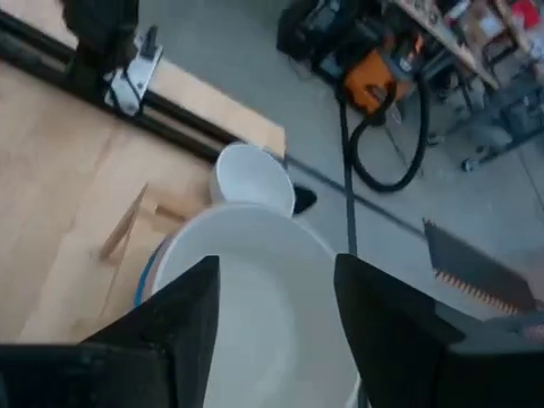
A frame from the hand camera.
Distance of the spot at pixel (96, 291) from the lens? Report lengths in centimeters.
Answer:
43.0 cm
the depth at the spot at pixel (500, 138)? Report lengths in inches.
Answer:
145.1 in
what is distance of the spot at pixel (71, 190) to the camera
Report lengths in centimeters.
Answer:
46.5 cm
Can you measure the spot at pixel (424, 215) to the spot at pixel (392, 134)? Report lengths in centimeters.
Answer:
73.8 cm
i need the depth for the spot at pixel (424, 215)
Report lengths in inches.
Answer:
112.6 in
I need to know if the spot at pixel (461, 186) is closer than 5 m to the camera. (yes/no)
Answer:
Yes
